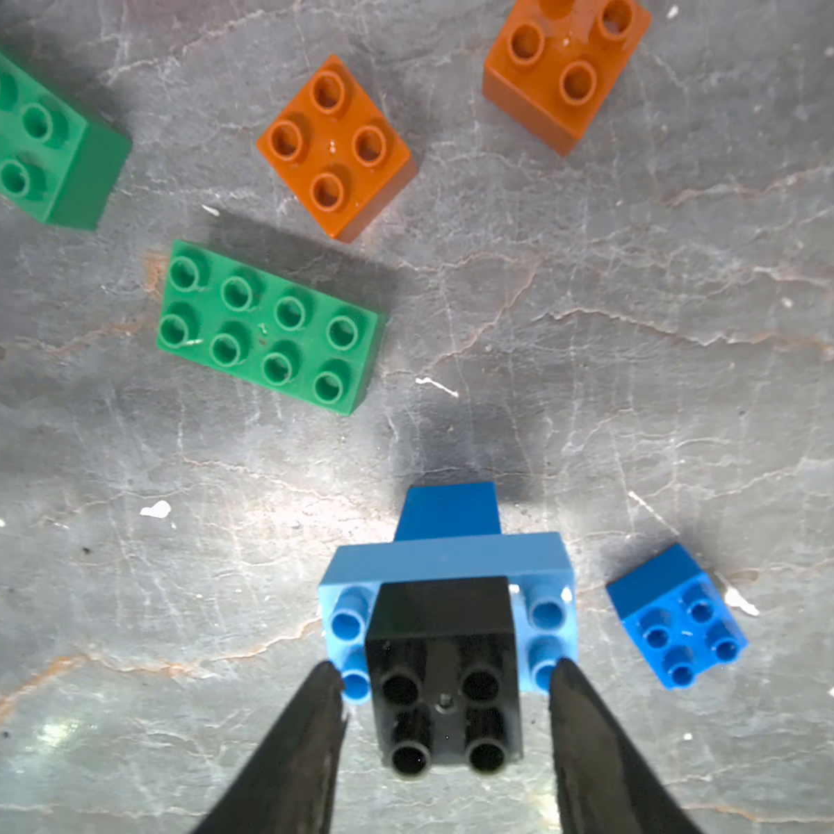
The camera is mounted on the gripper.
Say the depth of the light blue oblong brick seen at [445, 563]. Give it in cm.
Its depth is about 12.0 centimetres.
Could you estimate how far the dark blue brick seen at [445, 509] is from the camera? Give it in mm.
It's roughly 153 millimetres from the lens.
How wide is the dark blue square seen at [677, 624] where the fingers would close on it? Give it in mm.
31 millimetres wide.
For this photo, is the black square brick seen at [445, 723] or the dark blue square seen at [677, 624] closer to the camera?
I'd say the black square brick.
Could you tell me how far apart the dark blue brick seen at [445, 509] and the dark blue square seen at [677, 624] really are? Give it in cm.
Around 8.6 centimetres, point to point.
